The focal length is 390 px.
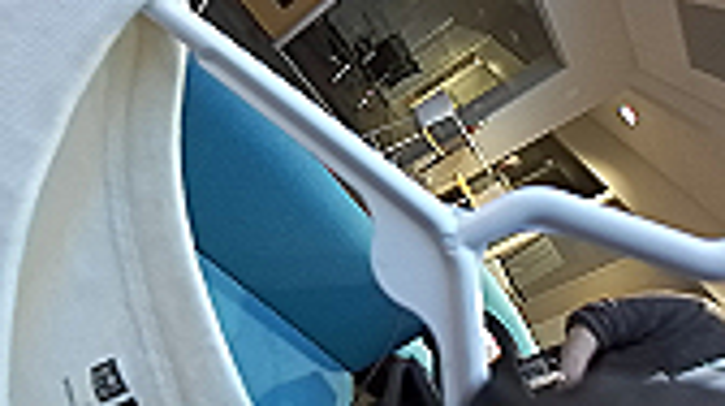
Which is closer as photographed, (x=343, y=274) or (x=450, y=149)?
(x=343, y=274)

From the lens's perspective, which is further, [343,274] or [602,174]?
[602,174]

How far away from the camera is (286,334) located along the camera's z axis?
965 mm

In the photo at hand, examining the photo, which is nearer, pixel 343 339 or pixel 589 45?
pixel 343 339

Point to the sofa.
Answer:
(282, 261)

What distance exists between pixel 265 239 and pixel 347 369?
18.74 inches

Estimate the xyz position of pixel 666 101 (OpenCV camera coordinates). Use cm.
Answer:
(248.8, -90.3, 308.9)

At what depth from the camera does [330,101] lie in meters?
3.69

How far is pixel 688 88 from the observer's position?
2968 millimetres

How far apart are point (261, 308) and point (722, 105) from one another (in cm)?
352.9

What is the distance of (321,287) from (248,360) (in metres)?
0.23

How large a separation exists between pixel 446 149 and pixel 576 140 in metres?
1.63

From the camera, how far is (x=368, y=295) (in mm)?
969

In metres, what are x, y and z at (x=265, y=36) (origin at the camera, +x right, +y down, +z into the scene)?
(-0.821, -1.580, 3.443)

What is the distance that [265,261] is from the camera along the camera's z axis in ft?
2.95

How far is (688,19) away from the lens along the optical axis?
2625 mm

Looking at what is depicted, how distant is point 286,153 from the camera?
0.81 meters

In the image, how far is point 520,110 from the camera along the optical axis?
12.080ft
